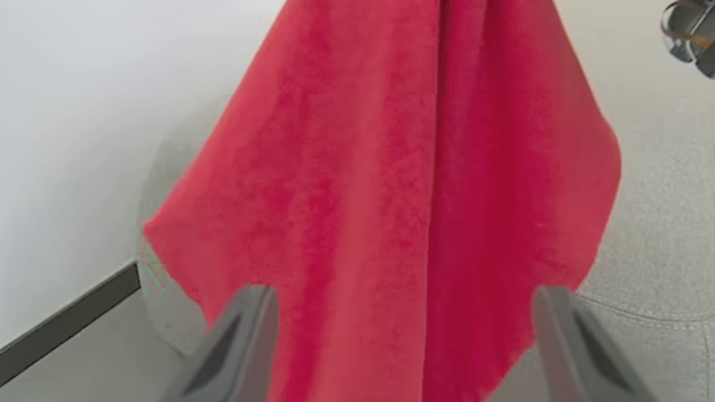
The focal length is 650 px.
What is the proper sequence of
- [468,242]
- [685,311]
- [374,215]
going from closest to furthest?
[374,215] → [468,242] → [685,311]

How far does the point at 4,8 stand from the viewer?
25.72 inches

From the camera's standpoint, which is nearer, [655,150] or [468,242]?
[468,242]

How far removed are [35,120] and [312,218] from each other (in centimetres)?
62.6

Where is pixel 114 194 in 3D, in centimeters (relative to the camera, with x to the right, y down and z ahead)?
(-30.7, -0.7, 85.6)

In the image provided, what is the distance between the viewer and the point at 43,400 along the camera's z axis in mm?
772

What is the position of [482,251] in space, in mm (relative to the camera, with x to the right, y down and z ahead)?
(41, 17, 212)

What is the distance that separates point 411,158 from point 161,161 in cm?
49.1

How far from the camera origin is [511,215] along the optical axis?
0.664 ft

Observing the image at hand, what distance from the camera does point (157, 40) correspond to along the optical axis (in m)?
0.83

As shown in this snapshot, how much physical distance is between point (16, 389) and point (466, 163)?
30.20 inches

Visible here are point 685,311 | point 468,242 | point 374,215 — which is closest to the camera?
point 374,215

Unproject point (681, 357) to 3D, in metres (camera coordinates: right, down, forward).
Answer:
(0.219, 0.107, 0.419)

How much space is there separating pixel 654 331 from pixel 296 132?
332mm

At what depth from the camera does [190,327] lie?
0.65 meters

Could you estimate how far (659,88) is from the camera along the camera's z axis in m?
0.67

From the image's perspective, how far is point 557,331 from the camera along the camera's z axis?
0.294 ft

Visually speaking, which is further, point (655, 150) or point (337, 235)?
point (655, 150)

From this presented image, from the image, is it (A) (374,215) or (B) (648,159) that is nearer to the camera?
(A) (374,215)

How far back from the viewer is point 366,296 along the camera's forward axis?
18.5 centimetres

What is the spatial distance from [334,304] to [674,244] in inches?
13.87

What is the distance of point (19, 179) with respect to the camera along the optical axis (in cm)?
73.0

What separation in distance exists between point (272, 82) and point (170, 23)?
702mm
